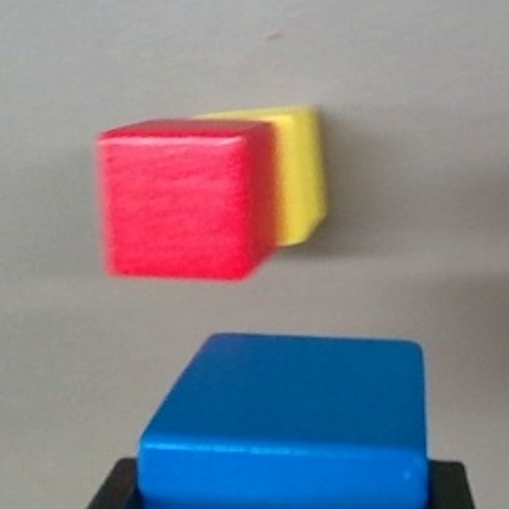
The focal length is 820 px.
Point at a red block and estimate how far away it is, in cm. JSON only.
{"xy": [185, 185], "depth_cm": 25.2}
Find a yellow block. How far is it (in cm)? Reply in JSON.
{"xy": [297, 162], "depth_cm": 31.1}
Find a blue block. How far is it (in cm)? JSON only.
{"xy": [285, 448], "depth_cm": 13.6}
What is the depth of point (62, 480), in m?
0.404
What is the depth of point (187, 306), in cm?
37.5
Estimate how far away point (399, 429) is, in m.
0.143
